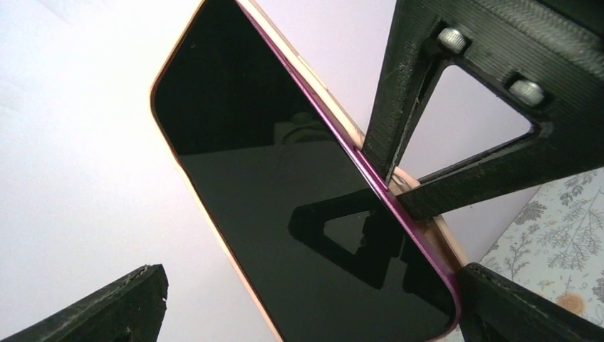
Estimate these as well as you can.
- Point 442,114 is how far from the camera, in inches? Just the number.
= 20.0
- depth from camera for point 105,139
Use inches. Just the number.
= 15.1
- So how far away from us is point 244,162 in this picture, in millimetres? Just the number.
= 123
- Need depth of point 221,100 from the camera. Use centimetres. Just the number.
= 12.3
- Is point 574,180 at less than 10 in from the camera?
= Nope
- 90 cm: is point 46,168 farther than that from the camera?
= Nope
